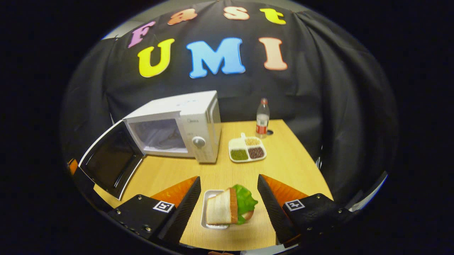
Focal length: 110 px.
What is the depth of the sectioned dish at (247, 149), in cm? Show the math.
Physical size ≈ 15.9 cm
Edges: (228, 149), (263, 145)
Size in pixels = sqrt((263 - 228)^2 + (149 - 145)^2) = 35 px
Depth = focal length * physical size / size in pixels = 110 * 15.9 / 35 = 50.0 cm
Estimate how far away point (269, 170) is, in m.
0.376
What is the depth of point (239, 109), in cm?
71.2
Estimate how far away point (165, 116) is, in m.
0.341
